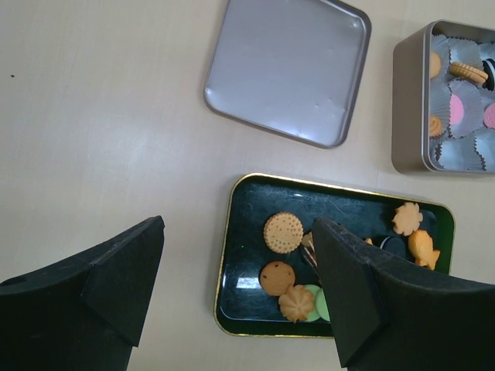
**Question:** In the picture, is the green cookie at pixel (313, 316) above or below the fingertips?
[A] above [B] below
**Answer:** [B]

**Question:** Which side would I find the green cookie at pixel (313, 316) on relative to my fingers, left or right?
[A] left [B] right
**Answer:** [B]

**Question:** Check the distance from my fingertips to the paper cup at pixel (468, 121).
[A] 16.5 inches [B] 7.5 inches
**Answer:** [A]

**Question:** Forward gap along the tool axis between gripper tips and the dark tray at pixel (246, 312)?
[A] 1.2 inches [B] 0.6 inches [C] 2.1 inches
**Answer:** [A]

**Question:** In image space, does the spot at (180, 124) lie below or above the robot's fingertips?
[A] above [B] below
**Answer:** [A]

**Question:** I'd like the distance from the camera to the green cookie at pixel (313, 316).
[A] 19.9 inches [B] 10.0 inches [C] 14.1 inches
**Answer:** [C]

